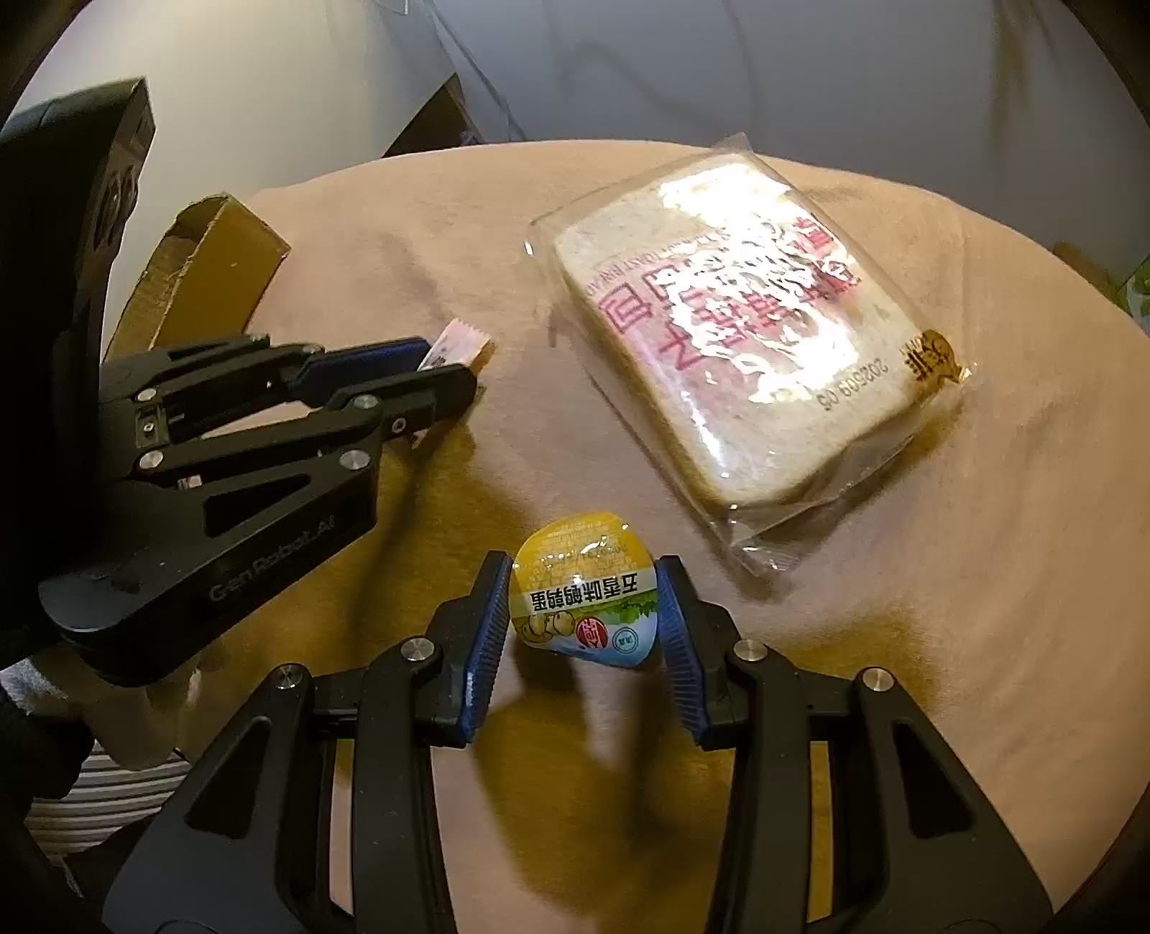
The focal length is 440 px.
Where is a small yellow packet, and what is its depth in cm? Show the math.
Position in the image: (584, 572)
Endpoints: (583, 514), (583, 657)
Span in the image = 657 - 514 = 143 px
Physical span ~ 3.5 cm
Distance = focal length * physical span / span in the image = 440 * 3.5 / 143 = 10.8 cm
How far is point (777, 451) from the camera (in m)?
0.08
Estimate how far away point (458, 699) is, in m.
0.07
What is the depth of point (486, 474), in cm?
13.5
